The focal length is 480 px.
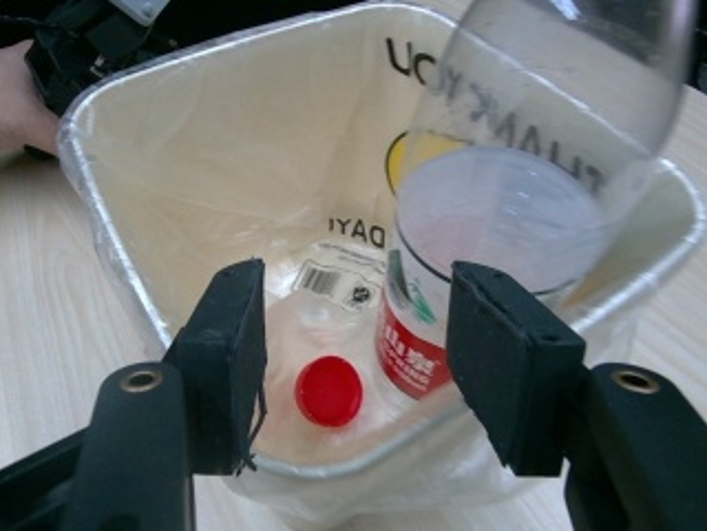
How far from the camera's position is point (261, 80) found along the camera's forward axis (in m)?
0.202

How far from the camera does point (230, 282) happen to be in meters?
0.089

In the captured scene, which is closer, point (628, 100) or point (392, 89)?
point (628, 100)

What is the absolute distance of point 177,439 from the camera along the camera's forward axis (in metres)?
0.055

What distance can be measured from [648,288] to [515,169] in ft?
0.152

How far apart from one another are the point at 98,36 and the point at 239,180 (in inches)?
4.89

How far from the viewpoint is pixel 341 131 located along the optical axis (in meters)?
0.250

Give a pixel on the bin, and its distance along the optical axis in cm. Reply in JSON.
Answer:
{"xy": [213, 167], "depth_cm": 21.4}

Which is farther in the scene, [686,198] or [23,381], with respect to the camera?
[23,381]

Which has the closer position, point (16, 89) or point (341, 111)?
point (341, 111)

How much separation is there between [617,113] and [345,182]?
18.1 cm

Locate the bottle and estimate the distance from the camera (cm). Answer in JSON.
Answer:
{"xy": [522, 167], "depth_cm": 11.9}

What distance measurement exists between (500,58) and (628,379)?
7.3cm

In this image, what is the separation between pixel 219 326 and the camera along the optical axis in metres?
0.073

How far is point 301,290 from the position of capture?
0.282 metres

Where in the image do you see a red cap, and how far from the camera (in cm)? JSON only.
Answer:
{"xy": [328, 390], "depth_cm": 22.8}

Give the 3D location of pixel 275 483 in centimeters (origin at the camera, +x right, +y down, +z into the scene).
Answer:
(-1.5, 4.2, 9.1)

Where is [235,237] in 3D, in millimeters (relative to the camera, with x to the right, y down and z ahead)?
(-63, -15, 251)

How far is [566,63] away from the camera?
10.5 cm

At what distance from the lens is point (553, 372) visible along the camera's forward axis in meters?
0.072
